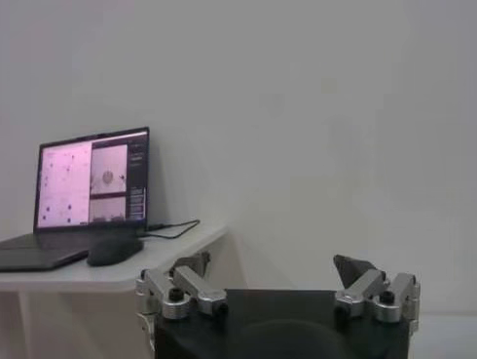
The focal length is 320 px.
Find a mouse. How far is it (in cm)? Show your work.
Location: (113, 251)
Endpoints: (89, 254), (143, 246)
Apparent size = √((143 − 89)² + (254 − 246)²) = 55 px
Actual size ≈ 9.4 cm
Distance from the camera = focal length × actual size ÷ apparent size = 320 × 9.4 ÷ 55 = 54.7 cm
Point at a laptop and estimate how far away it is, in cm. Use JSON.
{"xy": [91, 206], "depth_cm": 80.7}
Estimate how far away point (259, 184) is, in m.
0.727
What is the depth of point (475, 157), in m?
0.596
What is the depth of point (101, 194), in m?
0.802
